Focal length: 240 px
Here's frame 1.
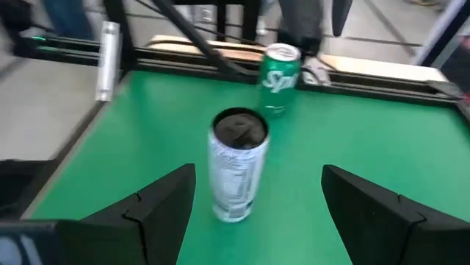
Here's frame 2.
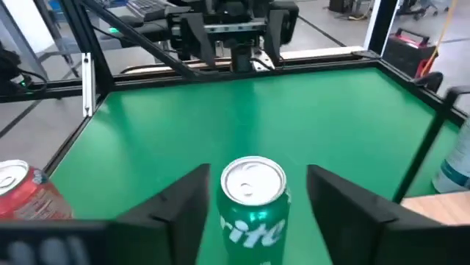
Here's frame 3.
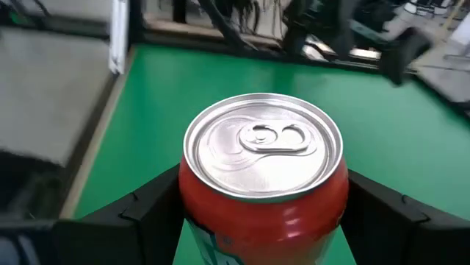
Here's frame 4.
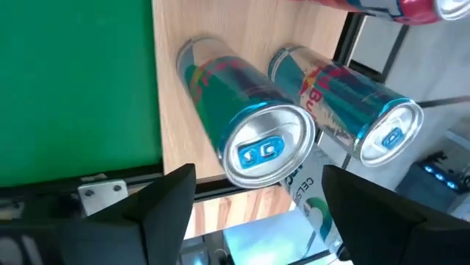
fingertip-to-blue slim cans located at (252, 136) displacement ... Left by 0.1 in, up by 0.6 in and forward by 0.4 in.
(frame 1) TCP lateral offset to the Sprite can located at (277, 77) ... Right by 2.1 in.
